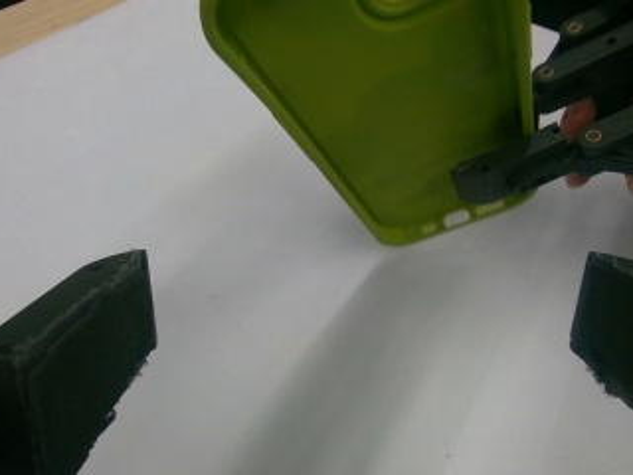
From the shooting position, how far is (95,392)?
2.76 inches

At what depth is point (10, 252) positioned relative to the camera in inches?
8.47

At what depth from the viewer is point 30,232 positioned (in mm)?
223

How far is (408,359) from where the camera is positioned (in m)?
0.202

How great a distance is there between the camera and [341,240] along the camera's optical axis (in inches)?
9.37

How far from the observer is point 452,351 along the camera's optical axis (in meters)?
0.206

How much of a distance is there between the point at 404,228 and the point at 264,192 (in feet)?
0.281

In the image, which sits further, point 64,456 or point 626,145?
point 626,145

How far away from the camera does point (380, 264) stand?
0.759 feet

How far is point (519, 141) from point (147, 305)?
0.135m

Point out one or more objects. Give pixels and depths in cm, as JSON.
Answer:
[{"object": "green case", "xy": [380, 109], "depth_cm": 14.8}]

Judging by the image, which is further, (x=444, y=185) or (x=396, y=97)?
(x=444, y=185)

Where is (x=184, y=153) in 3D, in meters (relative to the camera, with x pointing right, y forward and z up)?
(-0.081, 0.266, 0.052)

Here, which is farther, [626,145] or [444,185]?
[444,185]

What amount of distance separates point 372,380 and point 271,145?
159 mm

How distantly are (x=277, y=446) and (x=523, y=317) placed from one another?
139 mm

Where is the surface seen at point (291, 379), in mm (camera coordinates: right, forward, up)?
(-11, 192, -63)

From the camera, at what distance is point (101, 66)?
0.307 metres
